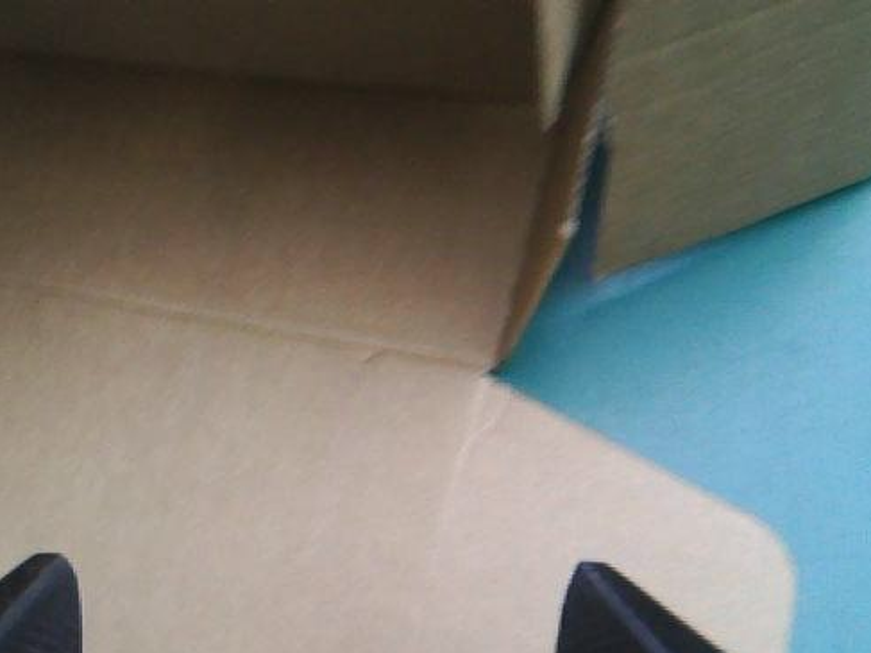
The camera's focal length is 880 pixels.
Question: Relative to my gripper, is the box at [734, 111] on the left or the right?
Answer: right

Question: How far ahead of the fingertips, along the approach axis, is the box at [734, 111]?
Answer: 12.0 cm

